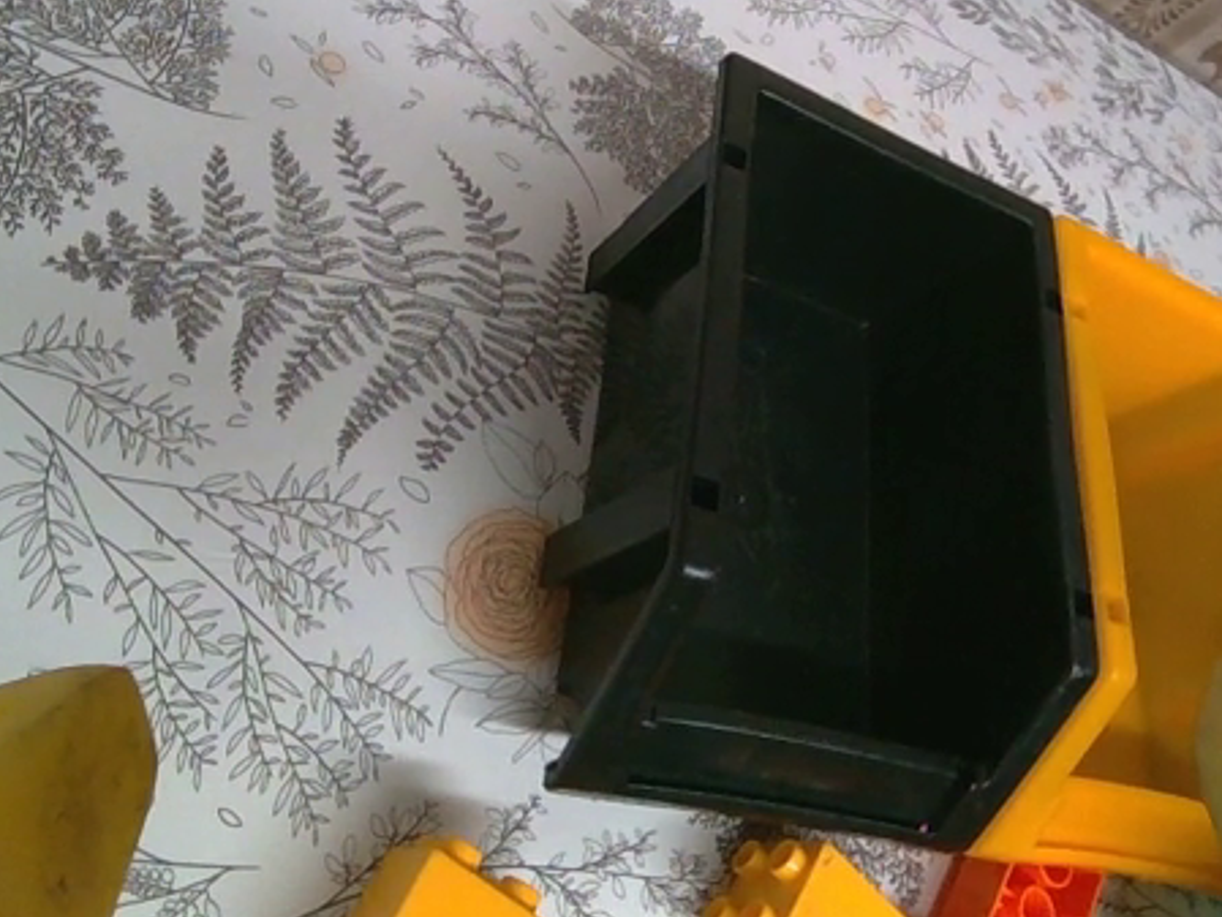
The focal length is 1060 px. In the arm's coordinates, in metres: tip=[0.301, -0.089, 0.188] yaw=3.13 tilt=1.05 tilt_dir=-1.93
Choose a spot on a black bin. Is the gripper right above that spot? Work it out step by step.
Black bin: at (864, 455)
Spot straight below the gripper: (258, 818)
Error right in the image ≈ 0.174 m
Error up in the image ≈ 0.113 m
Image right, in the arm's axes = (cos(yaw), sin(yaw)) = (cos(3.13), sin(3.13)) = (-1.000, 0.012)
Image up, in the arm's axes = (-sin(yaw), cos(yaw)) = (-0.012, -1.000)
Move = error right · image right + error up · image up = 0.174 · (-1.000, 0.012) + 0.113 · (-0.012, -1.000) = (-0.175, -0.111) m
Goal = tip + move = (0.301, -0.089) + (-0.175, -0.111) = (0.126, -0.200) m
Length of the move = √((-0.175)² + (-0.111)²) = 0.207 m
Lined up (within 0.02 m)? 0.207 ≥ 0.02, so no
